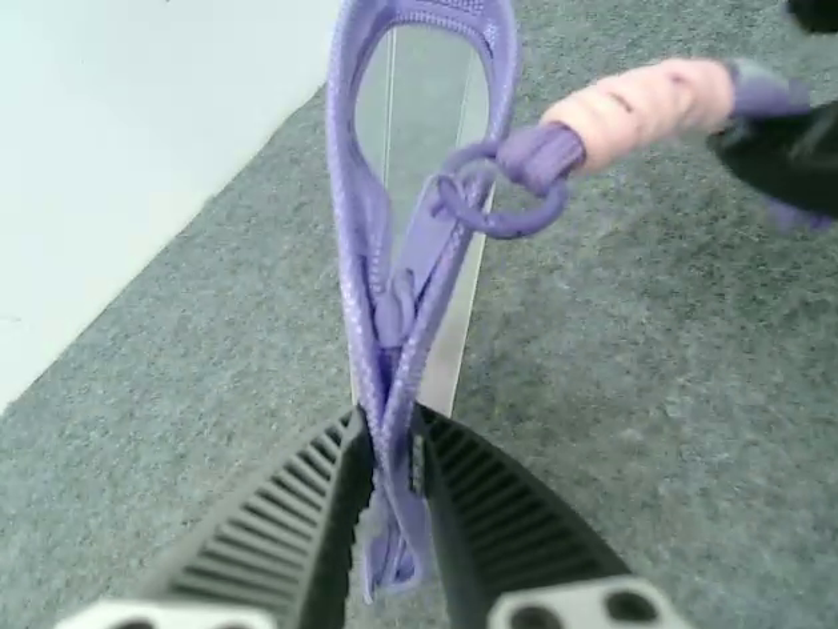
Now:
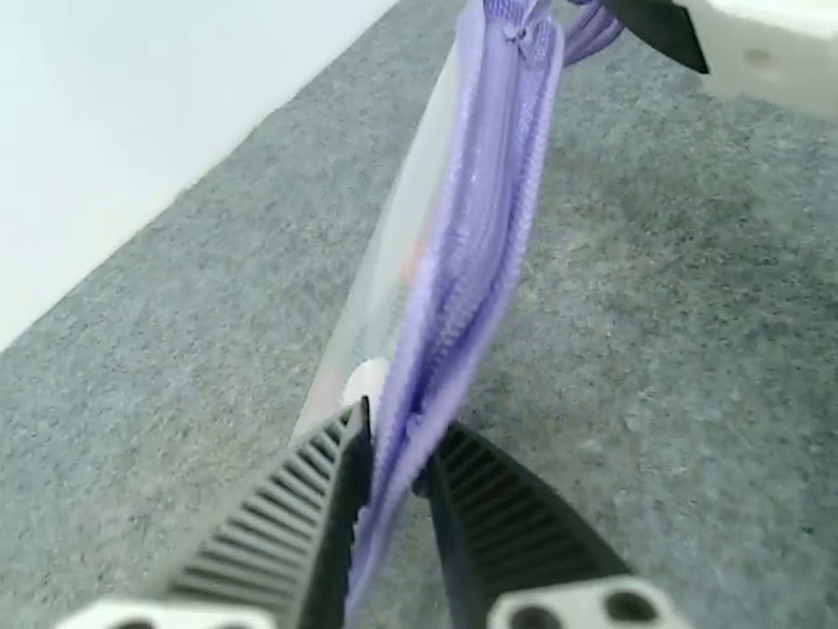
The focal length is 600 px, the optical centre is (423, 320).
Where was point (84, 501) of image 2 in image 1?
[138, 508]
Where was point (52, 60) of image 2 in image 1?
[77, 79]
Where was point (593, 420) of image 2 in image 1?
[632, 409]
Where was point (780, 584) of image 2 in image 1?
[830, 567]
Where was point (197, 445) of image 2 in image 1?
[242, 449]
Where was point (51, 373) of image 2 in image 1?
[98, 384]
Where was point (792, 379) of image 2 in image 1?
[836, 358]
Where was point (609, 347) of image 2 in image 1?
[645, 334]
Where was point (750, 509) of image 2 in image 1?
[799, 493]
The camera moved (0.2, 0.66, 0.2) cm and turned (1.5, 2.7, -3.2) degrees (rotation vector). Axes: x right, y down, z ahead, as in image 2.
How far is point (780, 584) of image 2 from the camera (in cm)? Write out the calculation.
In image 1: (830, 567)
Lens distortion: small
Without the rotation = (830, 567) rotated by (-1.5, -2.7, 3.2) degrees = (780, 599)
Disparity in y = 599 - 584 = 15 px
Pixels from centre = 599 - 320 = 279 px
Depth = (focal length * move down - pixels from centre * move ahead) / disparity = (600 * 0.66 - 279 * 0.2) / 15 = (396 - 55.8) / 15 = 340.2 / 15 = 22.7 cm
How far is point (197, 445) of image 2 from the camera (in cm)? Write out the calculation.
In image 1: (242, 449)
Lens distortion: small
Without the rotation = (242, 449) rotated by (-1.5, -2.7, 3.2) degrees = (202, 456)
Disparity in y = 456 - 445 = 11 px
Pixels from centre = 456 - 320 = 136 px
Depth = (focal length * move down - pixels from centre * move ahead) / disparity = (600 * 0.66 - 136 * 0.2) / 11 = (396 - 27.2) / 11 = 368.8 / 11 = 33.5 cm
